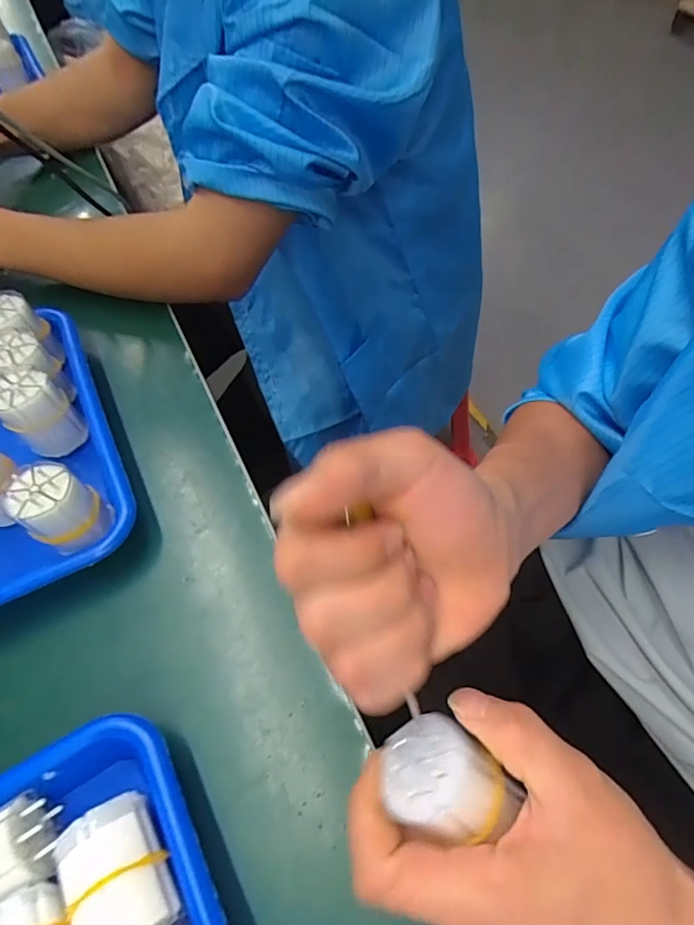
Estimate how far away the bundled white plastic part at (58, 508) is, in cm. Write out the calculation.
Edges: (14, 474), (99, 541)
Physical size ≈ 6.7 cm
Apparent size = √((99 - 14)² + (541 - 474)²) = 108 px
Focal length ≈ 510 px
Depth = focal length × physical size / apparent size = 510 × 6.7 / 108 = 31.6 cm
